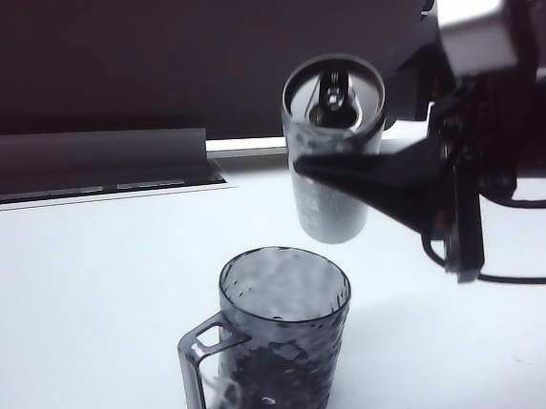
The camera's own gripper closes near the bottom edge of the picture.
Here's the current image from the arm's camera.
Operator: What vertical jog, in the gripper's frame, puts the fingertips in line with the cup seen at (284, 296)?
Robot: 10.3 cm down
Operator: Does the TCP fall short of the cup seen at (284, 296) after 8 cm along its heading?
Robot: yes
